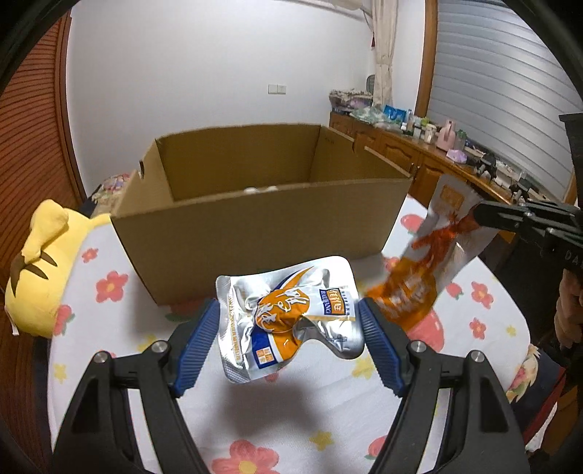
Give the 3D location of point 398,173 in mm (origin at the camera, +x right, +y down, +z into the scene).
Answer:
(132, -84, 242)

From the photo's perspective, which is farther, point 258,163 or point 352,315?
point 258,163

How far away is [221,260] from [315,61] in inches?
87.78

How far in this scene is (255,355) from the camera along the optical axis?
0.100m

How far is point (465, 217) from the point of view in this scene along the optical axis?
0.137 m

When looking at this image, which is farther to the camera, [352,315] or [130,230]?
[130,230]

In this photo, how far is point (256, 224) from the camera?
186mm

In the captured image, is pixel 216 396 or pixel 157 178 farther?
pixel 157 178

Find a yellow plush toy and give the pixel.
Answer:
[39,262]

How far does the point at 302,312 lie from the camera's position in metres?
0.106

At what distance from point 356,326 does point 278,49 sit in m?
2.174

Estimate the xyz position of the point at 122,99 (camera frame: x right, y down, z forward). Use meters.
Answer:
(-1.383, -1.176, 1.168)

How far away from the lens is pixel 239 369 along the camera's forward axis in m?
0.096

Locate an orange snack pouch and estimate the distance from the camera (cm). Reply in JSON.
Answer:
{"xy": [426, 266], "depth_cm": 16.3}

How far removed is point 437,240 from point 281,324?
0.469 feet

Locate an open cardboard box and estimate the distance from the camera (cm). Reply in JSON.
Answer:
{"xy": [254, 204], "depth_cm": 17.1}

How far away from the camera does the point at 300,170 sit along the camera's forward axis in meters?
0.429

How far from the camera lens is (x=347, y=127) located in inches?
72.38

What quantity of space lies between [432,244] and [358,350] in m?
0.117

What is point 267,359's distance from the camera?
9.9 cm
